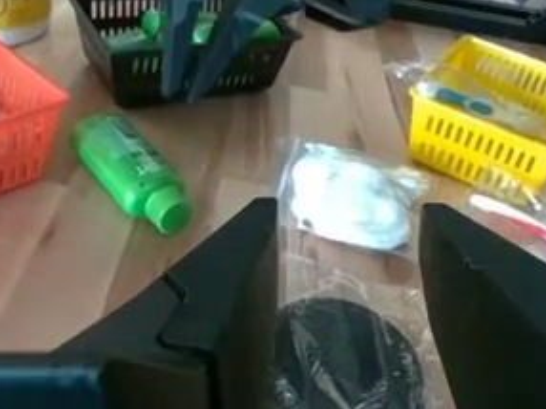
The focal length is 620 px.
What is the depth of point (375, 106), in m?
0.519
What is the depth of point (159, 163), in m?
0.357
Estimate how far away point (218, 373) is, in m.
0.061
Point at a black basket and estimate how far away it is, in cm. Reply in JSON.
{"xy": [109, 8], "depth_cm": 49.3}
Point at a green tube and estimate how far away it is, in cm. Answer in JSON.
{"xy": [134, 174], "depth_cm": 34.5}
